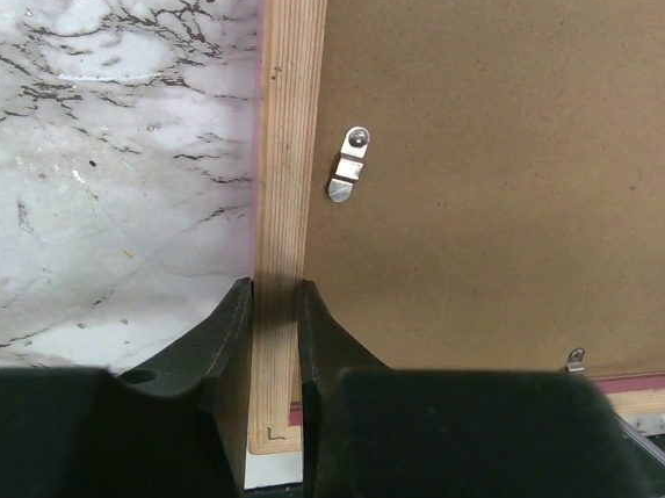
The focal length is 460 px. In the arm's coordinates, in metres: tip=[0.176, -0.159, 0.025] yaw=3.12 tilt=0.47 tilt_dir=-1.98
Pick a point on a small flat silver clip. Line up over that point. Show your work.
Small flat silver clip: pixel (348, 163)
Spot straight below the gripper: (276, 290)
Gap right in the image ≈ 0.023 m
Gap up in the image ≈ 0.042 m
Image right, in the arm's axes = (cos(yaw), sin(yaw)) = (cos(3.12), sin(3.12)) = (-1.000, 0.022)
Image up, in the arm's axes = (-sin(yaw), cos(yaw)) = (-0.022, -1.000)
Move = gap right × image right + gap up × image up = 0.023 × (-1.000, 0.022) + 0.042 × (-0.022, -1.000) = (-0.024, -0.041) m
New position = tip + move = (0.176, -0.159) + (-0.024, -0.041) = (0.152, -0.200) m
Length of the move = √((-0.024)² + (-0.041)²) = 0.048 m
Already lined up (within 0.02 m)? 0.048 ≥ 0.02, so no
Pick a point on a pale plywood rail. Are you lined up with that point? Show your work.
Pale plywood rail: pixel (284, 123)
Spot straight below the gripper: (276, 290)
Gap right in the image ≈ 0.002 m
Gap up in the image ≈ 0.055 m
Image right, in the arm's axes = (cos(yaw), sin(yaw)) = (cos(3.12), sin(3.12)) = (-1.000, 0.022)
Image up, in the arm's axes = (-sin(yaw), cos(yaw)) = (-0.022, -1.000)
Move = gap right × image right + gap up × image up = 0.002 × (-1.000, 0.022) + 0.055 × (-0.022, -1.000) = (-0.003, -0.055) m
New position = tip + move = (0.176, -0.159) + (-0.003, -0.055) = (0.173, -0.214) m
Length of the move = √((-0.003)² + (-0.055)²) = 0.055 m
Lined up (within 0.02 m)? 0.055 ≥ 0.02, so no
